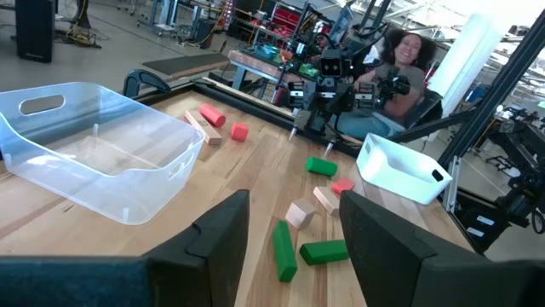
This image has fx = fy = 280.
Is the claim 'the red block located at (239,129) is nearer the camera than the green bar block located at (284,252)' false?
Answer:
Yes
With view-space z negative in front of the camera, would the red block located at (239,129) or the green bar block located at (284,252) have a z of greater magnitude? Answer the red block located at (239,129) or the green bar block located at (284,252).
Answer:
The red block
